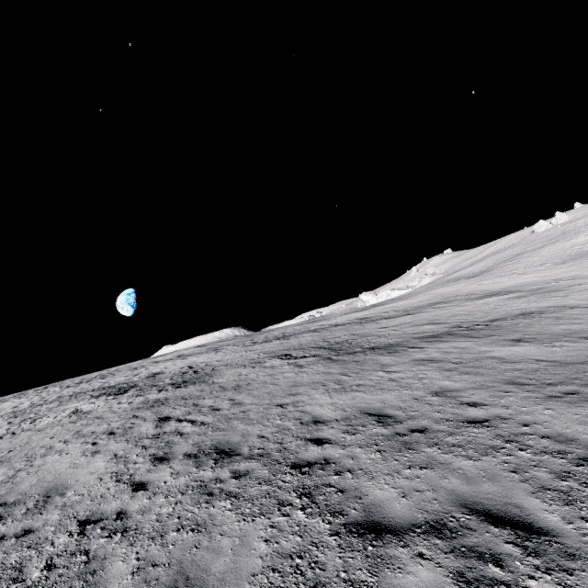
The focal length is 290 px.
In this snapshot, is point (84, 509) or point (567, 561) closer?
point (567, 561)

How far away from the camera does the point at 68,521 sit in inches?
227

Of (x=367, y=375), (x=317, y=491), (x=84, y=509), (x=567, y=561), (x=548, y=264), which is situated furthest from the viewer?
(x=548, y=264)

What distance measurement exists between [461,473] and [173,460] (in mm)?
6554

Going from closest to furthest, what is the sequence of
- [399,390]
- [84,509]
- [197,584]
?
[197,584] < [84,509] < [399,390]

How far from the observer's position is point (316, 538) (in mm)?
4203

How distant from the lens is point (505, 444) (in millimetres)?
5691

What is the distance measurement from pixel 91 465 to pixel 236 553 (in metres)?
6.45

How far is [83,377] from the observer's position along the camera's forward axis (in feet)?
174

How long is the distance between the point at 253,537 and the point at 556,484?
183 inches

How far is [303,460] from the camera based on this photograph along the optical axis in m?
6.36

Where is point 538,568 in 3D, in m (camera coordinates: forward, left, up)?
(3.26, -2.72, -3.04)

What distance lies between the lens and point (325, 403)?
378 inches

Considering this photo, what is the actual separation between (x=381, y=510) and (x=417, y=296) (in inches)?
1833

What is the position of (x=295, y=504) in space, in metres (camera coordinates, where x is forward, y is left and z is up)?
(5.00, -0.02, -3.58)

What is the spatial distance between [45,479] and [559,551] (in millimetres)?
11001

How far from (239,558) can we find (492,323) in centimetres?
1873

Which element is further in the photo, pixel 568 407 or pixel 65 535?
pixel 568 407

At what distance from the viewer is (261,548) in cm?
420

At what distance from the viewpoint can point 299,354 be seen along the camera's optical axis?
20.1 meters

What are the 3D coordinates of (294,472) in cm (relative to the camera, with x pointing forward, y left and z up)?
(596, -1, -363)

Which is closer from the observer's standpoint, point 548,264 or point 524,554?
point 524,554

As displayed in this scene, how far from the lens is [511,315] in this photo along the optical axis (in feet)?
62.7
